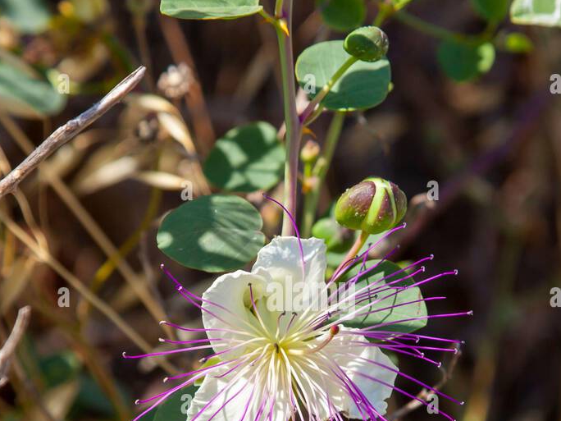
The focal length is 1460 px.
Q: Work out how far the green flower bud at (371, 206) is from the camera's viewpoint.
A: 14 in.
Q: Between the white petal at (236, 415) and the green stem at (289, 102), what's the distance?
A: 3 in.
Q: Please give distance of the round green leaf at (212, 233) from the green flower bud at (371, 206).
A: 2 in.
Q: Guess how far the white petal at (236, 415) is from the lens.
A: 15 in.
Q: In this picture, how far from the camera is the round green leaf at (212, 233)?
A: 15 in.
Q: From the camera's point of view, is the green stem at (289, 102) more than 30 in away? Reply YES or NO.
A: NO.
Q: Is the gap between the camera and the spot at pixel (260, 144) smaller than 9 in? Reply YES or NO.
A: NO.
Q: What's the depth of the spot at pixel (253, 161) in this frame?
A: 16 in.
